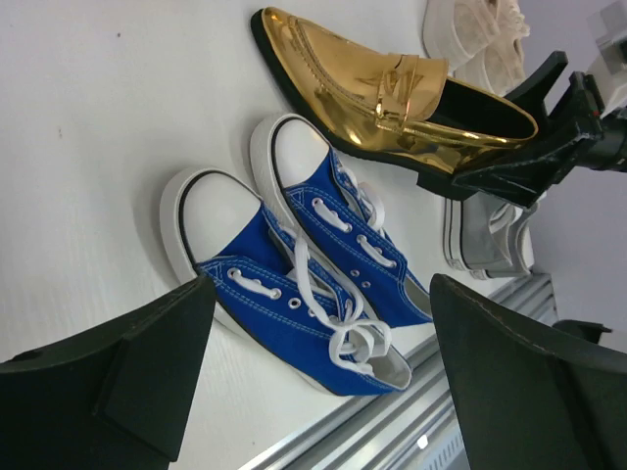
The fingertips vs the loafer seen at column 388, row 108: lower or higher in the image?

The fingertips are lower in the image.

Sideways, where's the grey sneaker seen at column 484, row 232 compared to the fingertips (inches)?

Probably 8.8 inches to the right.

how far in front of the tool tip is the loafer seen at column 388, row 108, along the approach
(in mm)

233 millimetres in the pointing direction.

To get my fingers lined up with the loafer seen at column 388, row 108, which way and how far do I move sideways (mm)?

Around 61 millimetres to the right.

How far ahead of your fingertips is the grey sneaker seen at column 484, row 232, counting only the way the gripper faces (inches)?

Looks like 10.2 inches.

